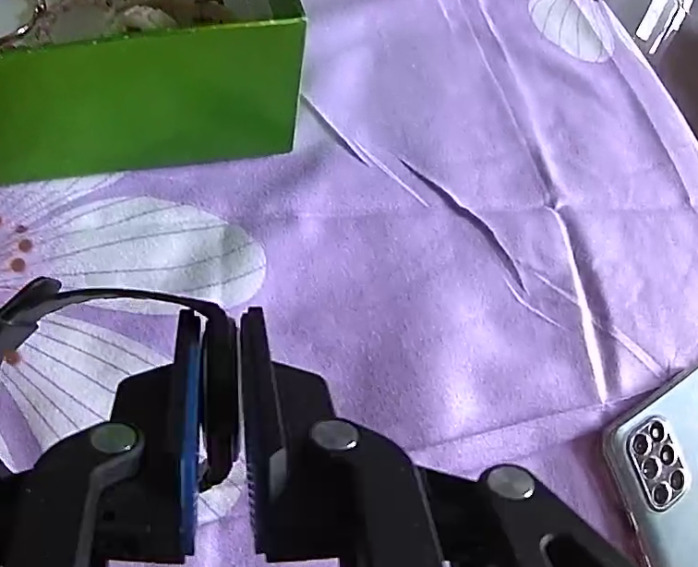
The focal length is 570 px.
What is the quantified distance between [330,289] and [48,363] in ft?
0.356

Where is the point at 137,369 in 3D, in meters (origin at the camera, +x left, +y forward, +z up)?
(0.073, 0.191, -0.032)

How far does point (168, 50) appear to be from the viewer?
173 mm

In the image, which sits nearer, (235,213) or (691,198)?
(235,213)

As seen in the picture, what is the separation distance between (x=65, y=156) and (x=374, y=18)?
0.191 m

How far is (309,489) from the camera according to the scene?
0.242 ft

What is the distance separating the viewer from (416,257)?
0.757 feet

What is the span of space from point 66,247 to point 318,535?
0.585ft

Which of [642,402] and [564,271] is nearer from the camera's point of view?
[642,402]

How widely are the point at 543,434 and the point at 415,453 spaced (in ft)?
0.170

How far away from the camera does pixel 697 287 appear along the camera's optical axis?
0.249 metres

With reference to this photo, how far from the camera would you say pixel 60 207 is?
8.33 inches

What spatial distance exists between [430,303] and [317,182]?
7.1 cm

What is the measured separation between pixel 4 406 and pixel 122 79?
126 mm

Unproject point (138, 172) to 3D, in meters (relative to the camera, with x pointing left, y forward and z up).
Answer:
(0.089, 0.227, 0.047)

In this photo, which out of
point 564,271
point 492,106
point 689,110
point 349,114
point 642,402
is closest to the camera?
point 642,402

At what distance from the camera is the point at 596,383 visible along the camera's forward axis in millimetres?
218

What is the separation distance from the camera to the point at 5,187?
211 millimetres

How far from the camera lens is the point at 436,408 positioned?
20.2 centimetres

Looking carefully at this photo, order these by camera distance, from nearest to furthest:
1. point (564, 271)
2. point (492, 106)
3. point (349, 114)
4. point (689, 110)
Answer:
1. point (564, 271)
2. point (349, 114)
3. point (492, 106)
4. point (689, 110)

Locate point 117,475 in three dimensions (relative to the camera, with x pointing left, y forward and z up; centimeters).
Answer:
(2.9, 6.8, -2.7)

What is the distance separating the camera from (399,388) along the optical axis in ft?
0.669

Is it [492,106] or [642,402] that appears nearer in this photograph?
[642,402]
